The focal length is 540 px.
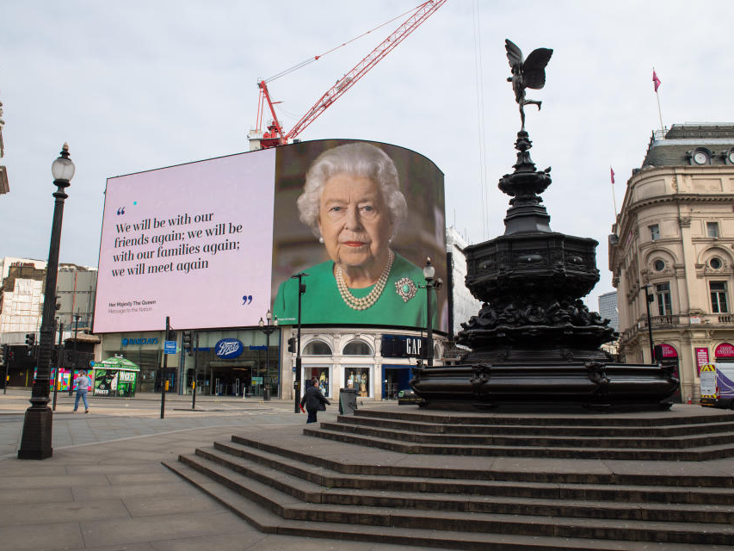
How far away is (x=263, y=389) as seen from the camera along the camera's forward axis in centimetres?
4858

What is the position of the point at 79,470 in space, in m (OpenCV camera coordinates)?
(-4.76, 3.23, 8.97)

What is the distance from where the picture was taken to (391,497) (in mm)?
5891

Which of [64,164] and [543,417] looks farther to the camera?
[64,164]

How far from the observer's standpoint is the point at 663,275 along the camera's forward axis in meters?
45.3

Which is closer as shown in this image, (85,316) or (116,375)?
(116,375)

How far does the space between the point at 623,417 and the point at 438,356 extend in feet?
155

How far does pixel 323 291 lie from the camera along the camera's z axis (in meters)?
46.9

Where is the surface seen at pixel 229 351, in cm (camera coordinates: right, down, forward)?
(-1275, 704, 5022)

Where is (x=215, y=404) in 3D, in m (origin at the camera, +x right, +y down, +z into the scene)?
(-9.81, 8.33, 35.13)

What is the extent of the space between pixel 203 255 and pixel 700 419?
48427mm

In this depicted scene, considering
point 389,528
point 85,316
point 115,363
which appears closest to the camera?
point 389,528

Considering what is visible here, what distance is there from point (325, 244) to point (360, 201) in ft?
16.1

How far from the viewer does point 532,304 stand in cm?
1009

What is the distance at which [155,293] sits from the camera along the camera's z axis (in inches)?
2117

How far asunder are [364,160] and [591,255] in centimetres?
3985

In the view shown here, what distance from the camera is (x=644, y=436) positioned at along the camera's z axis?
23.1ft

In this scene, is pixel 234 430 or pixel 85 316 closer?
pixel 234 430

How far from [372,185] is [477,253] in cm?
3820

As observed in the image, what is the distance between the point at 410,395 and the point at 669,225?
3222 cm

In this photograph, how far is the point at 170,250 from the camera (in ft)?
176

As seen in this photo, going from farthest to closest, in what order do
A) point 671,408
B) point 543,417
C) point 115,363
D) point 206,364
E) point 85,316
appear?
1. point 85,316
2. point 206,364
3. point 115,363
4. point 671,408
5. point 543,417

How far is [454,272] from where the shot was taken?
73.1m
